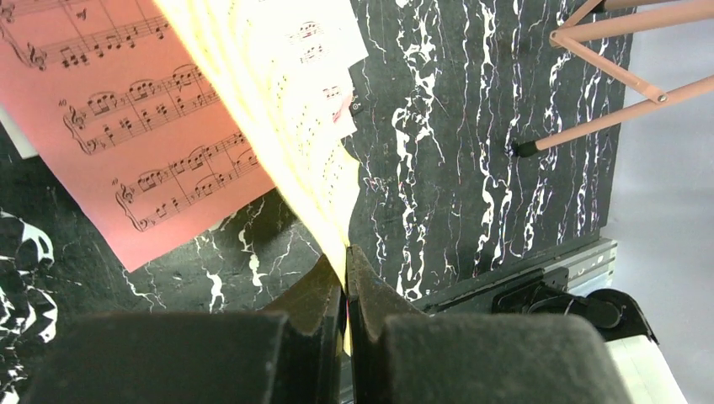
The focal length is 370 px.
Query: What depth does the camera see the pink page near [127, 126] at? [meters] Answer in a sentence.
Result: I'd say 0.206 m.
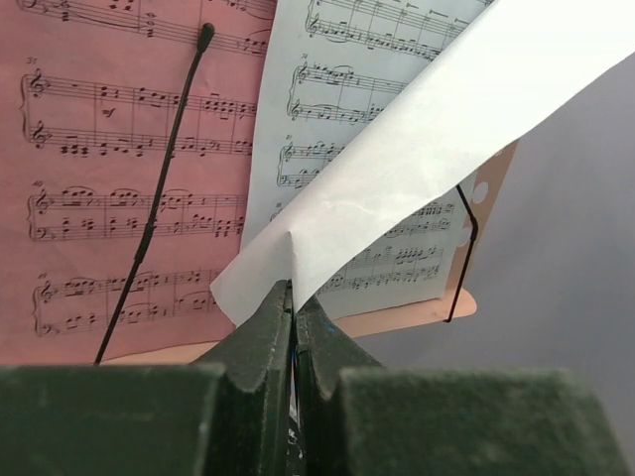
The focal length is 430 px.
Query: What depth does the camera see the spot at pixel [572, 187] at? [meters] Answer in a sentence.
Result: I'd say 0.503 m.
